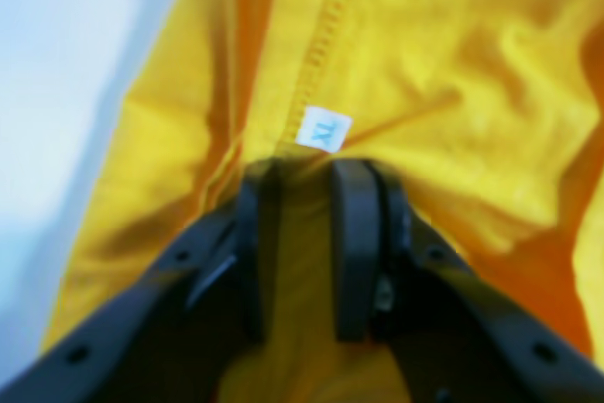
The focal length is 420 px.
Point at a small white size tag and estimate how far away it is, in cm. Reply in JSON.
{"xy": [324, 129], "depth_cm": 11.0}
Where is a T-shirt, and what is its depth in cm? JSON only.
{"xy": [446, 70], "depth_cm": 11.9}
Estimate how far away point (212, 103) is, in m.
0.10
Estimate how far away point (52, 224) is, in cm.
9.8
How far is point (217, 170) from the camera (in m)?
0.10
